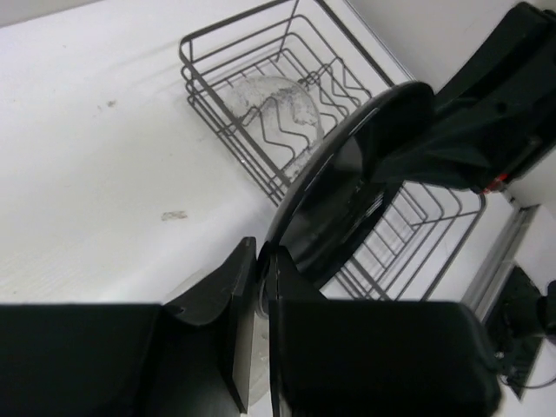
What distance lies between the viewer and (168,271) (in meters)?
0.40

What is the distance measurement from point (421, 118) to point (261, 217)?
0.29 metres

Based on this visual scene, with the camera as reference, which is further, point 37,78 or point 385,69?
point 385,69

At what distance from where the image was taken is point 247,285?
96 mm

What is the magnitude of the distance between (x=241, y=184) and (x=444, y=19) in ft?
1.76

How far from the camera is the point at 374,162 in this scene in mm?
210

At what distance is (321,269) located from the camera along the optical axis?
0.22 m

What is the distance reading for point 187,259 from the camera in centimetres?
40.9

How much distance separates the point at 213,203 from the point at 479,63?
32.7 cm

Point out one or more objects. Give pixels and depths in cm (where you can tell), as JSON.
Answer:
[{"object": "clear glass plate", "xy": [278, 104]}, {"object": "black plate", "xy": [347, 191], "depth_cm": 20.8}, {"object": "rack", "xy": [261, 35], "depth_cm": 57.1}]

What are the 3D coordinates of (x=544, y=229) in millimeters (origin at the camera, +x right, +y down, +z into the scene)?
(554, 38, 701)

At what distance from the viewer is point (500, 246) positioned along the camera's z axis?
0.64m

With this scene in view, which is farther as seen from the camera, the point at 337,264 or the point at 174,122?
the point at 174,122

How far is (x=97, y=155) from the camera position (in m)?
0.41

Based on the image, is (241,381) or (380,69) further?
(380,69)

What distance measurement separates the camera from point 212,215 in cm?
43.8

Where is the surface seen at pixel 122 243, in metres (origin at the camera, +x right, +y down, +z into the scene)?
(-0.176, 0.036, 0.386)

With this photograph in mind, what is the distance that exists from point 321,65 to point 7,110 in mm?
466
